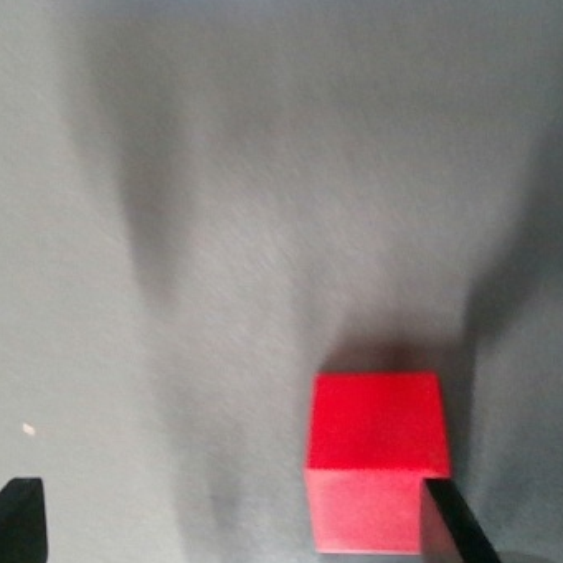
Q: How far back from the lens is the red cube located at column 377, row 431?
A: It's 0.157 metres away.
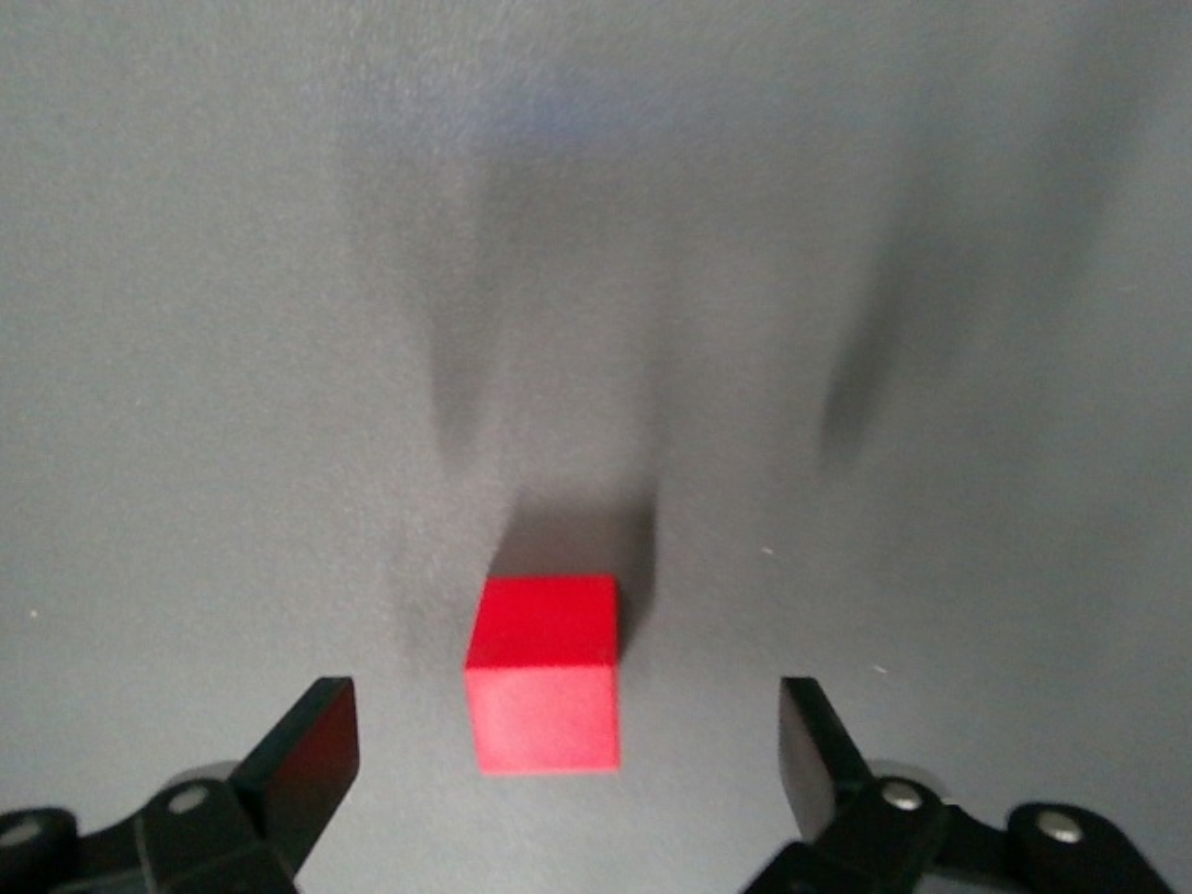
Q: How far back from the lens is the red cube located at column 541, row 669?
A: It's 0.163 metres away.
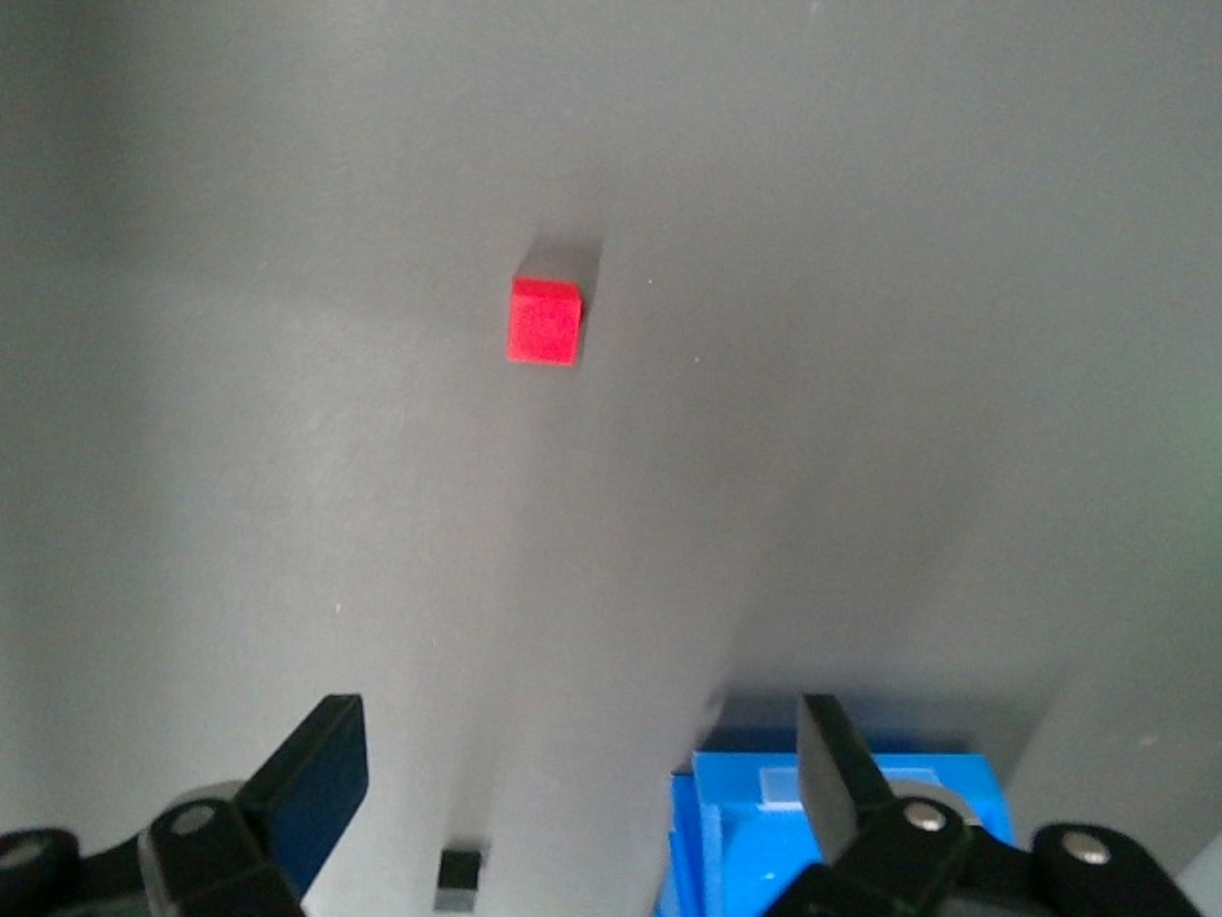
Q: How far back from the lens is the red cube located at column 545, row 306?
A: It's 0.392 metres away.
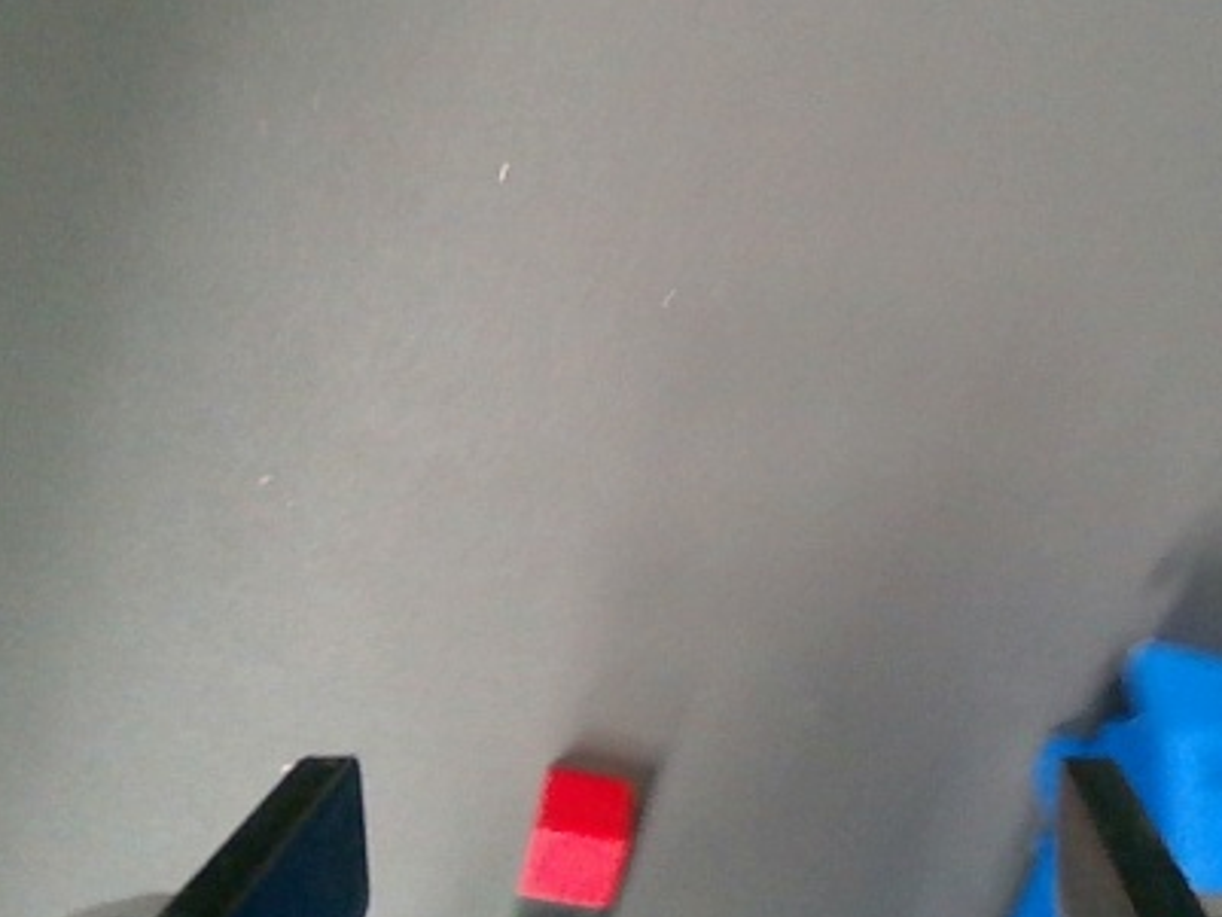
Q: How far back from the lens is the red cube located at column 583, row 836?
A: It's 0.455 metres away.
